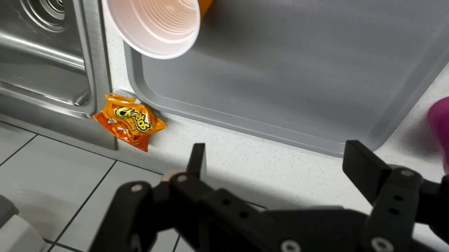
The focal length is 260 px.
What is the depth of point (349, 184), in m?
0.47
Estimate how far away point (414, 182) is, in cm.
10.8
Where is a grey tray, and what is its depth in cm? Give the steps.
Location: (306, 72)
Edges: (129, 78), (434, 78)
Apparent size = 434 − 129 = 305 px
Real size ≈ 43.1 cm
Depth = focal length × real size / apparent size = 260 × 43.1 / 305 = 36.7 cm
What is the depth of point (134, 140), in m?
0.47
